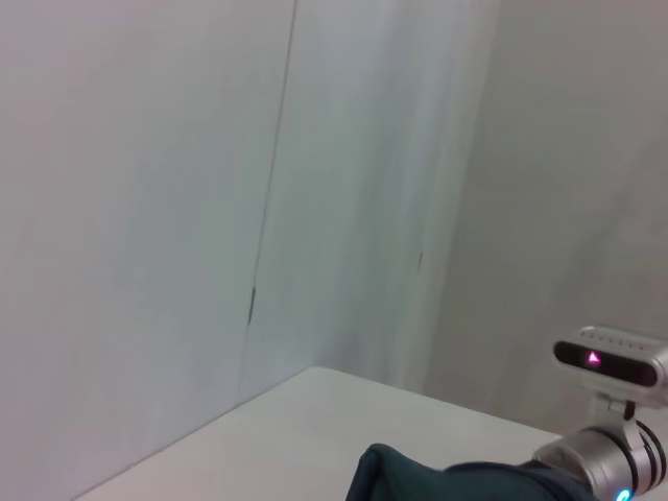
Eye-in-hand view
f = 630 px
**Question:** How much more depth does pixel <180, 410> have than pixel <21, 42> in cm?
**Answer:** 25.1 centimetres

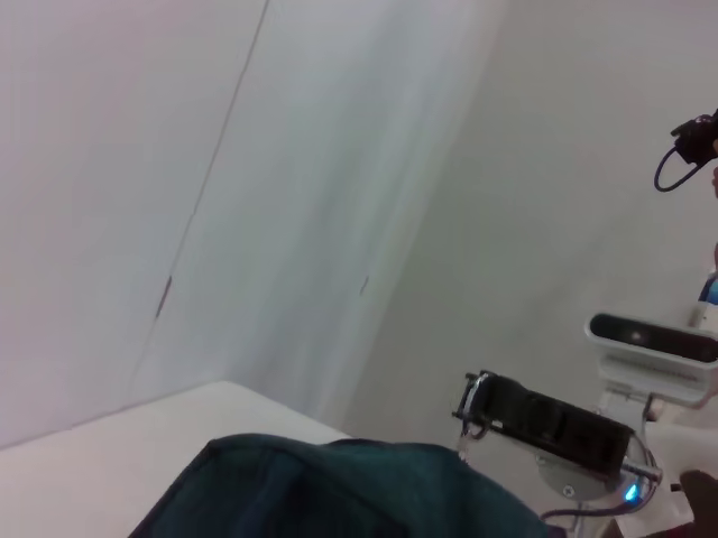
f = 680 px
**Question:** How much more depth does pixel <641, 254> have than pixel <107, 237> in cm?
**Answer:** 113.2 centimetres

